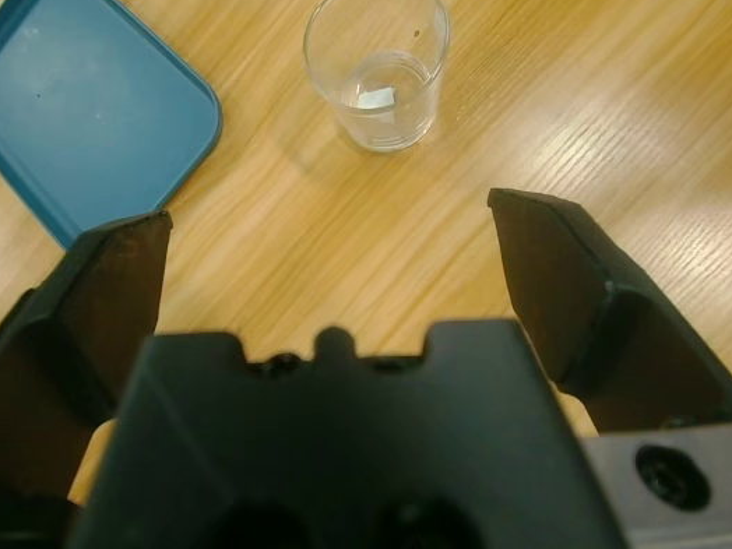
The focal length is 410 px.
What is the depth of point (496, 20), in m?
0.272
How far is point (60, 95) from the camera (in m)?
0.345
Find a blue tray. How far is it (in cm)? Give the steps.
Position in the image: (91, 116)
Opposite edges: (8, 180), (148, 31)
Span in pixels = sqrt((148 - 8)^2 + (180 - 31)^2) = 204 px
Real span ≈ 17.3 cm
Depth = focal length * real span / span in pixels = 410 * 17.3 / 204 = 34.8 cm
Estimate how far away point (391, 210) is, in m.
0.281
